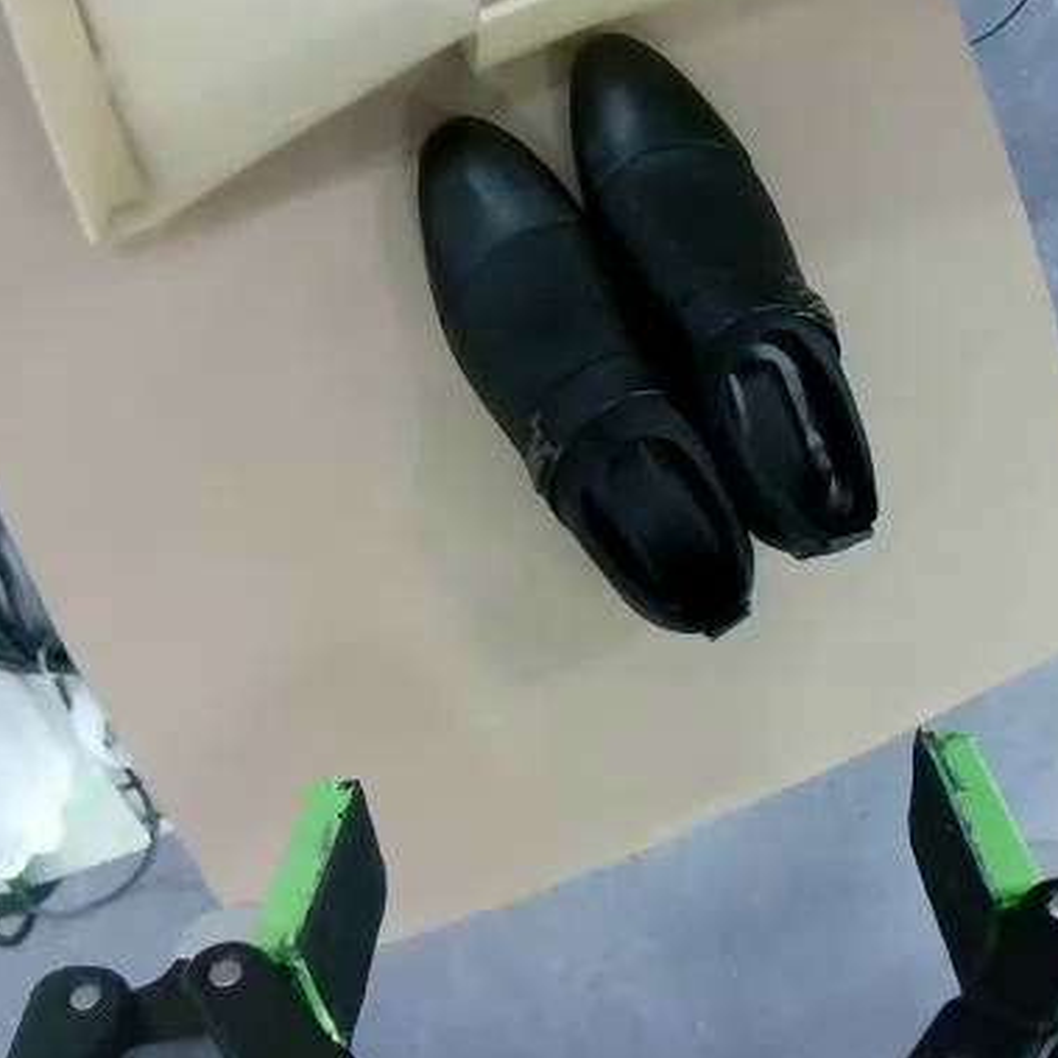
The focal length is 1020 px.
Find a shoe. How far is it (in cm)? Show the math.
Position in the image: (526, 308)
Endpoints: (437, 132), (700, 631)
Size in the image = √((700 - 437)² + (631 - 132)²) = 564 px
Physical size ≈ 26.2 cm
Depth = focal length × physical size / size in the image = 1020 × 26.2 / 564 = 47.4 cm
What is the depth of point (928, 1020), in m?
1.750
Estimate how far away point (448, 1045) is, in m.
1.585
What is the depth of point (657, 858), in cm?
158.6
